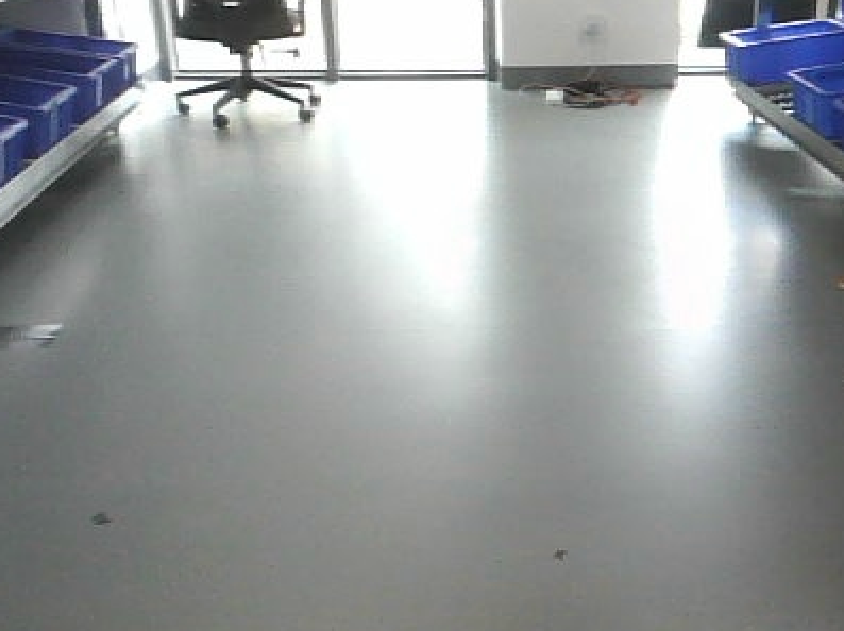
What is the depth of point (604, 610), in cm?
153.4
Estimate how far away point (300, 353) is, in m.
2.385
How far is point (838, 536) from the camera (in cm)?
169.4
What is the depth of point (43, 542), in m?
1.687
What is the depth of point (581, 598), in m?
1.543
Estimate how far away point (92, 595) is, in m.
1.562
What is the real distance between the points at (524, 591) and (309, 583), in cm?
32.7
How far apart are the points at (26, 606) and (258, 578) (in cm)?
33.0
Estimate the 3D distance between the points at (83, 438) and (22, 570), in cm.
46.0
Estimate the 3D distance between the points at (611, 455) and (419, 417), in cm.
40.0
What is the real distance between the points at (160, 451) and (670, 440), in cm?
97.0
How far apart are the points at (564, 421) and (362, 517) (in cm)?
50.1
